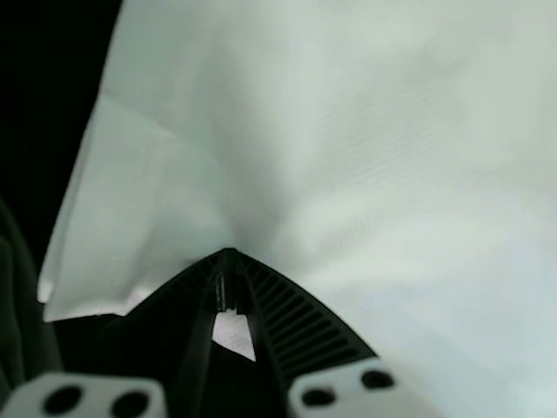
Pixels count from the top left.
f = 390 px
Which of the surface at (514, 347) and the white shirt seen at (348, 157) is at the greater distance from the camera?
The surface at (514, 347)
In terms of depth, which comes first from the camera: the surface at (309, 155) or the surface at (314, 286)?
The surface at (309, 155)
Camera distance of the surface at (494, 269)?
0.157 meters
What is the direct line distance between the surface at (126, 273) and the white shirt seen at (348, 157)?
0.092 meters
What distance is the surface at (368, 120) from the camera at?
0.139 meters
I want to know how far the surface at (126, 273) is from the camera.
0.149 meters
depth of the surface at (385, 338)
0.165 meters
